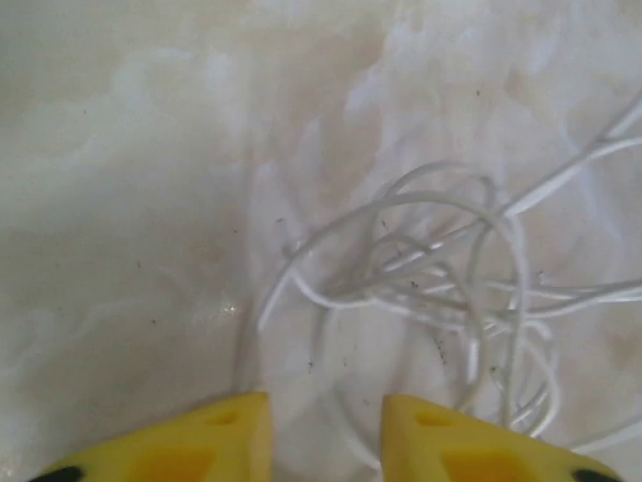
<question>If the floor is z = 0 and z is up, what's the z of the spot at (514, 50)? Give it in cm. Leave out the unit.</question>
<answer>0.0</answer>
